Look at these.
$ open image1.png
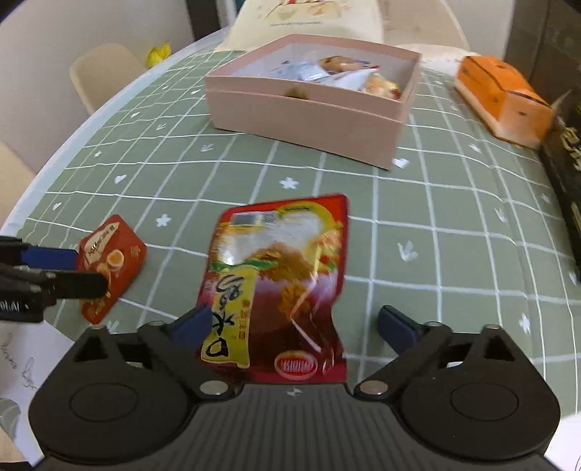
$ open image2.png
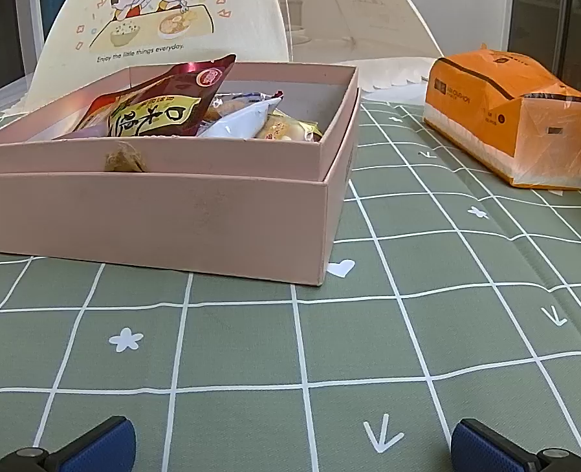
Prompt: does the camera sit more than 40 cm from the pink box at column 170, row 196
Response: nope

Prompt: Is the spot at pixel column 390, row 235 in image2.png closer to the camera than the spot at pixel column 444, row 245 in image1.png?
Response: nope

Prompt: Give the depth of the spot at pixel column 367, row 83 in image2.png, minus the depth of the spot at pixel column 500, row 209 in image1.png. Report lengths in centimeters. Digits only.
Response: 38.8

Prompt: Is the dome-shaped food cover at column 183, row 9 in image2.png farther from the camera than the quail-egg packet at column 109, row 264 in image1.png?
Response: yep

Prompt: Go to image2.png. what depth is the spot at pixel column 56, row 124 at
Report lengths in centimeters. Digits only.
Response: 29.7

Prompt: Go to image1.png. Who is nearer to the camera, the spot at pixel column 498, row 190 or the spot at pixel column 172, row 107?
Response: spot at pixel column 498, row 190

